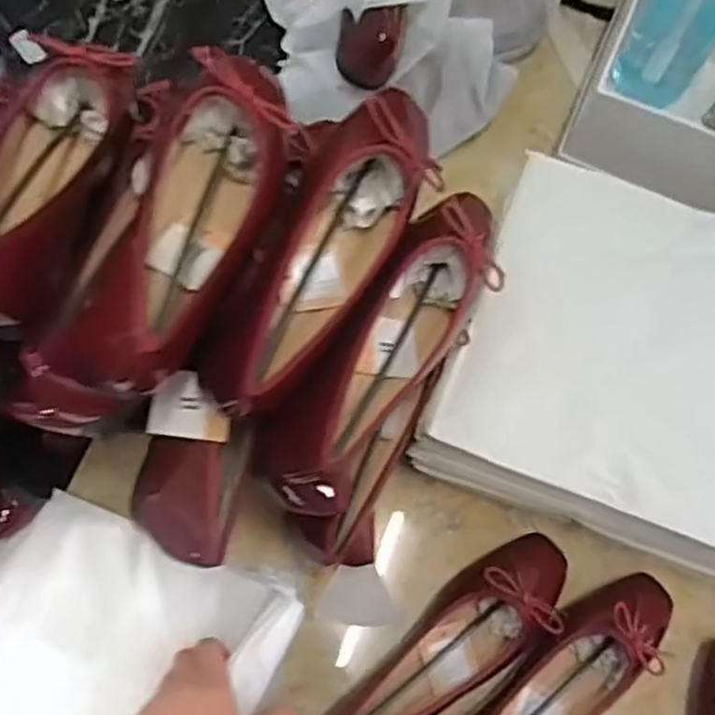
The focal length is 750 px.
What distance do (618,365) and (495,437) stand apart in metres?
0.115

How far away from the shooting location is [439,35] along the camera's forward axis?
72.2 centimetres

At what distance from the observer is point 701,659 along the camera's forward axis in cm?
60.9

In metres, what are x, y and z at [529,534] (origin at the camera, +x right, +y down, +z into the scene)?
(0.146, 0.158, 0.634)

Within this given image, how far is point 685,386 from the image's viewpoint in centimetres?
59.7

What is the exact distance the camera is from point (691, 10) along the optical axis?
29.94 inches

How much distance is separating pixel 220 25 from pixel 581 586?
0.657 m

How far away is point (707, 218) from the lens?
642 mm

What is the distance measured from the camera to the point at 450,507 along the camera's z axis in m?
0.651

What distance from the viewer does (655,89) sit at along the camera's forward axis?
0.835 meters

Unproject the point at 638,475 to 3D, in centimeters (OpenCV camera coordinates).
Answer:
(21.3, 9.6, 57.7)

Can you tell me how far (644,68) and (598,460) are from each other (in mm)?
442

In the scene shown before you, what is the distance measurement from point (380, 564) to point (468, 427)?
0.506 ft

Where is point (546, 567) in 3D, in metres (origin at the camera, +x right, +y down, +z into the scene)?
(0.159, 0.183, 0.621)

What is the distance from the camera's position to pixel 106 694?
0.548 m

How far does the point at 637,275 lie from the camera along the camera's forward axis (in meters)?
0.622

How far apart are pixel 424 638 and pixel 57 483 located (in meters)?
0.340
